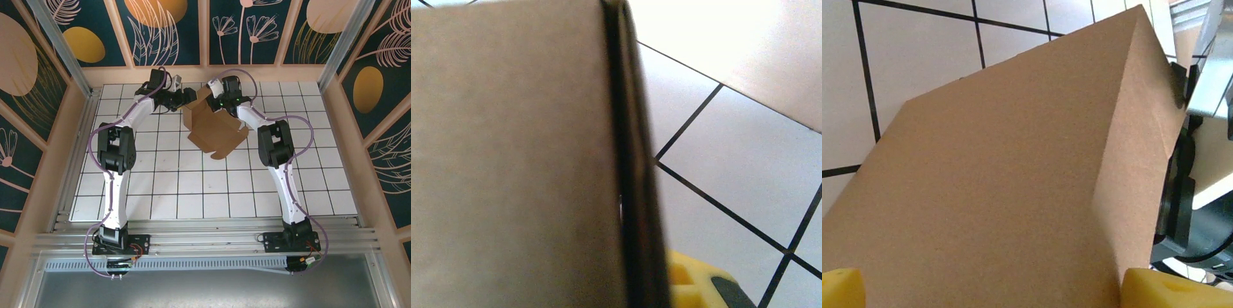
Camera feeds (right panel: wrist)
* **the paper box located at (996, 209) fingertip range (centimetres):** 2.1
